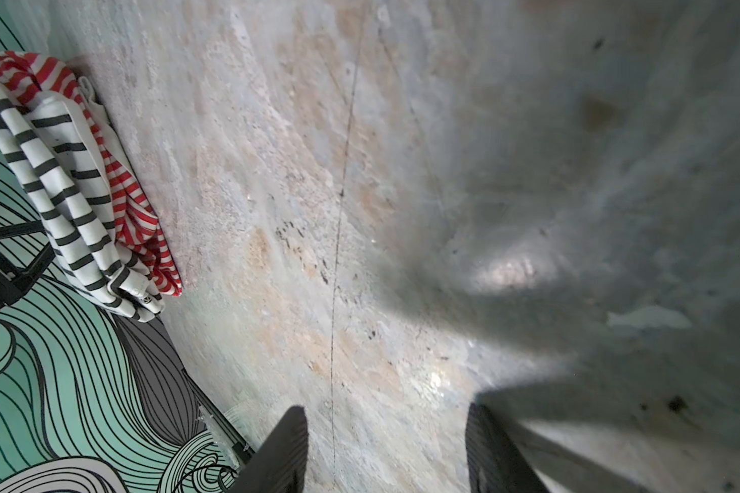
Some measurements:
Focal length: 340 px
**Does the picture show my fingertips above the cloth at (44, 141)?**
No.

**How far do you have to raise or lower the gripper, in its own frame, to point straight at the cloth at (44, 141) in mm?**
Nudge it 36 mm up.

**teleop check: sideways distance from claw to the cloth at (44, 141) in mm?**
Close to 220 mm left.

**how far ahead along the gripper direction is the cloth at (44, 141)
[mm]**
About 164 mm, forward only.

